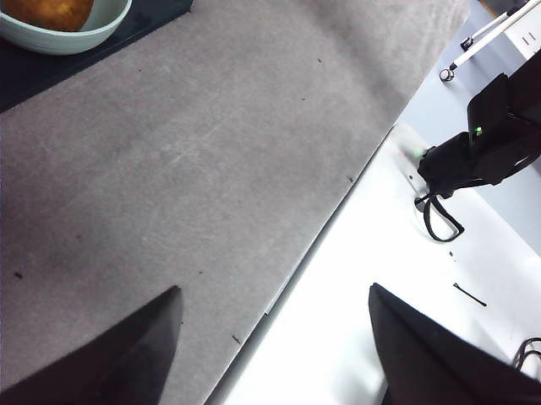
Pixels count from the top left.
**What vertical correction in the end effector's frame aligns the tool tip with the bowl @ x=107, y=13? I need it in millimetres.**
106 mm up.

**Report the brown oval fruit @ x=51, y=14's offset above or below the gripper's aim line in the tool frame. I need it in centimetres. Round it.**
10 cm up.

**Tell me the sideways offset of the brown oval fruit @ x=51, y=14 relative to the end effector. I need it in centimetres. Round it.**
17 cm to the left.

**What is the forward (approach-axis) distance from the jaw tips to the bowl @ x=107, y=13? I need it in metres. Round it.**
0.24 m.

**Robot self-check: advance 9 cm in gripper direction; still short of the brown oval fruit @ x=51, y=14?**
Yes.

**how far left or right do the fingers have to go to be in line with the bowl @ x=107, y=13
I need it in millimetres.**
138 mm to the left.

